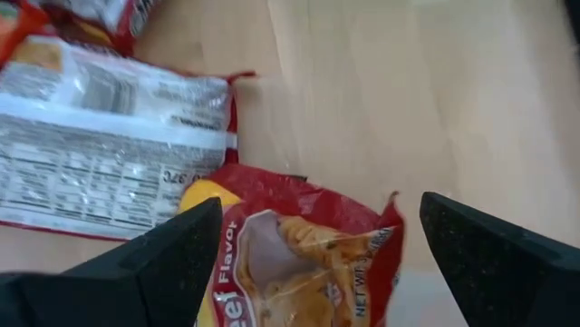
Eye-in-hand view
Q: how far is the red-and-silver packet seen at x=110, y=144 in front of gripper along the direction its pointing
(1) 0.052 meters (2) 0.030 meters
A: (1)
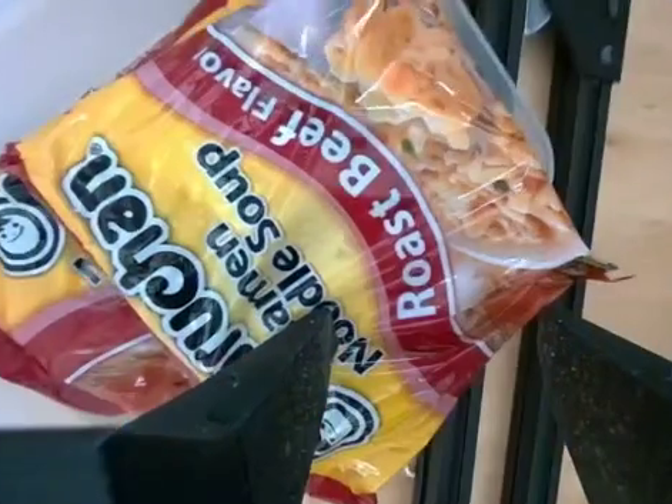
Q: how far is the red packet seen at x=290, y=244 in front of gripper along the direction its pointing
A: 0.019 meters
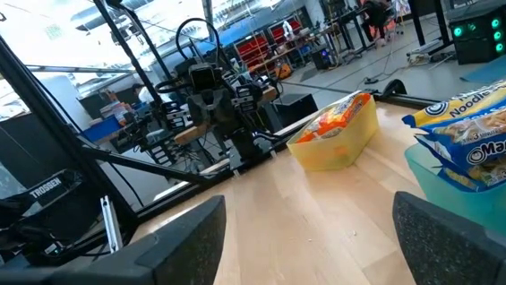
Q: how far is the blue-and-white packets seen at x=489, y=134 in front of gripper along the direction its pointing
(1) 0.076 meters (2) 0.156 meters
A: (2)
